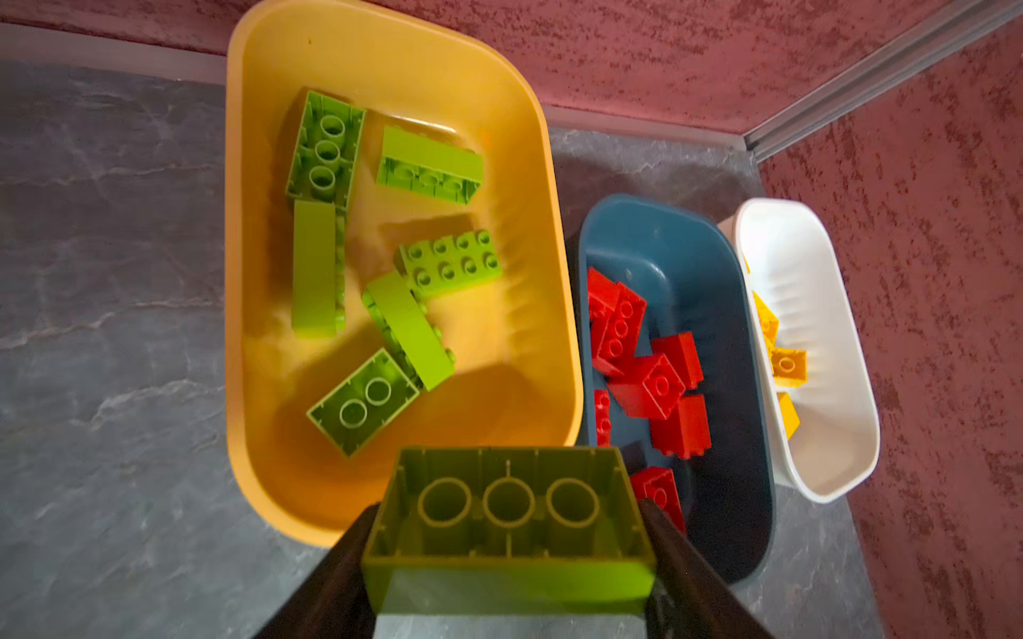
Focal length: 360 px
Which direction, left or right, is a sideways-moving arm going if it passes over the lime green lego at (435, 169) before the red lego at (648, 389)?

right

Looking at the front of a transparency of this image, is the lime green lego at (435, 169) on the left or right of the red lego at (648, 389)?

left

